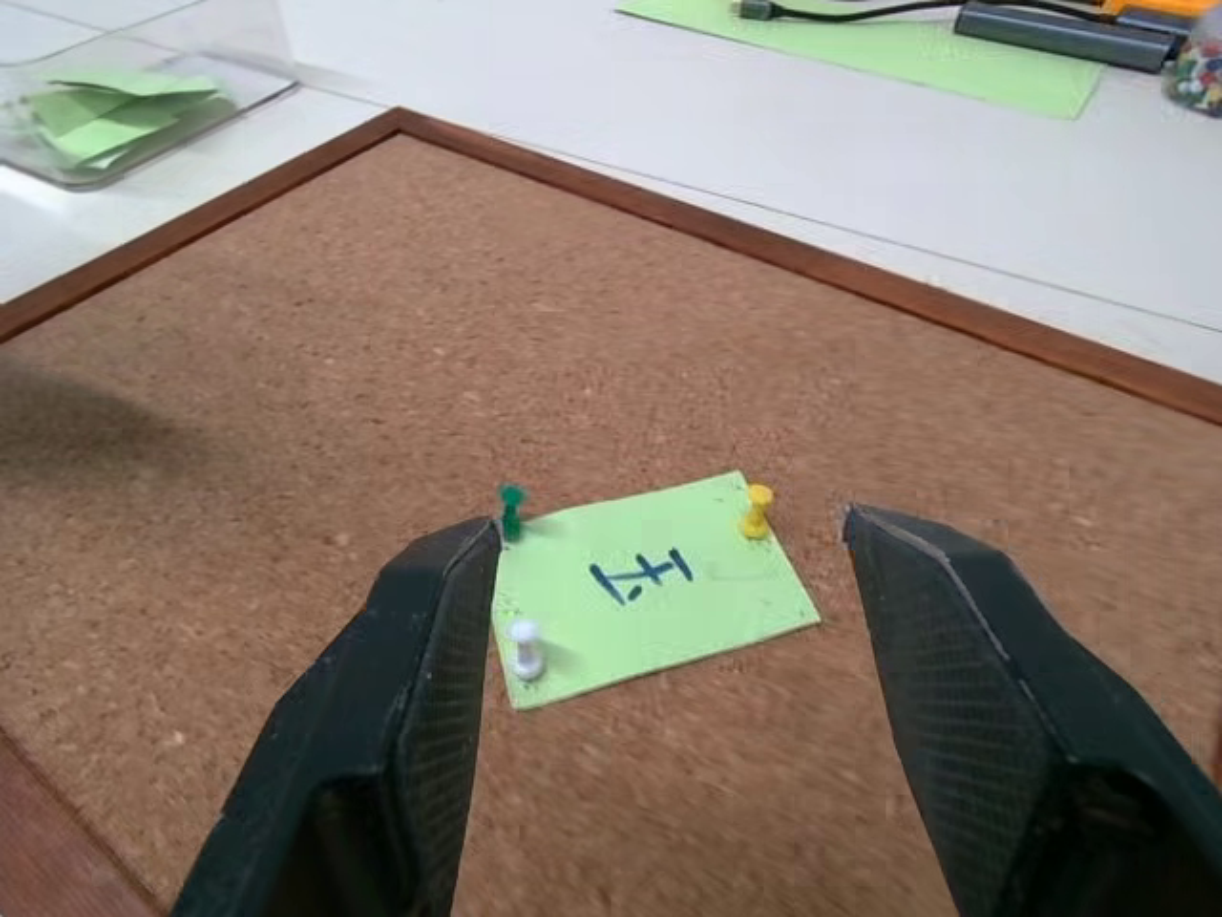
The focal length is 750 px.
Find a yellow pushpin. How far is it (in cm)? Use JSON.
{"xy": [757, 507], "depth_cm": 19.3}
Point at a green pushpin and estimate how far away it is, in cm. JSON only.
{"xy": [510, 507], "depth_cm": 19.2}
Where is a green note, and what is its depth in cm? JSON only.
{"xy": [648, 581], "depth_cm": 18.8}
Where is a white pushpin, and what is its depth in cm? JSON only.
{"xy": [526, 648], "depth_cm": 16.8}
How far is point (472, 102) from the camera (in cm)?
40.0
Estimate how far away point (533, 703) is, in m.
0.167
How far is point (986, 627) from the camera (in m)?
0.069
